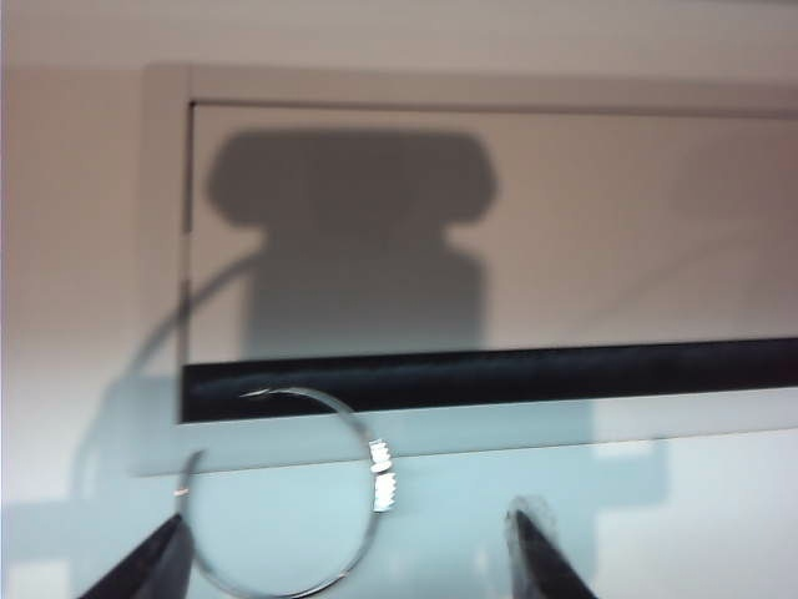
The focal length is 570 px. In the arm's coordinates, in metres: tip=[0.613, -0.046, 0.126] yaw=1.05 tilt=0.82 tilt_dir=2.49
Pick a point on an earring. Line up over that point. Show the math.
Earring: pixel (289, 493)
Where the gripper would land: (343, 487)
Error right in the image ≈ -0.015 m
Error up in the image ≈ -0.002 m
Image right, in the arm's axes = (cos(yaw), sin(yaw)) = (cos(1.05), sin(1.05)) = (0.498, 0.867)
Image up, in the arm's axes = (-sin(yaw), cos(yaw)) = (-0.867, 0.498)
Move = error right · image right + error up · image up = -0.015 · (0.498, 0.867) + (-0.002) · (-0.867, 0.498) = (-0.006, -0.014) m
Target = tip + move = (0.613, -0.046) + (-0.006, -0.014) = (0.607, -0.060) m
Length of the move = √((-0.006)² + (-0.014)²) = 0.015 m
Lined up before the move (within 0.02 m)? 0.015 < 0.02, so yes
